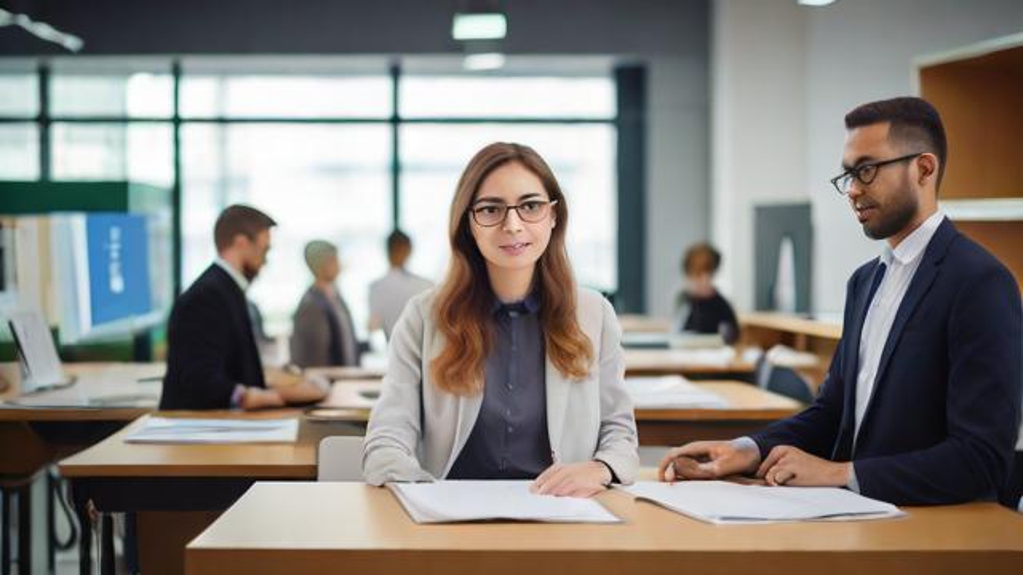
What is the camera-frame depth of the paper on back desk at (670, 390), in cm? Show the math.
Opposite edges: (632, 400), (726, 400)
True span across the line of sight ≈ 32.5 cm
Span in the image = 726 - 632 = 94 px
Focal length ≈ 1270 px
Depth = focal length · true span / span in the image = 1270 · 32.5 / 94 = 439.1 cm
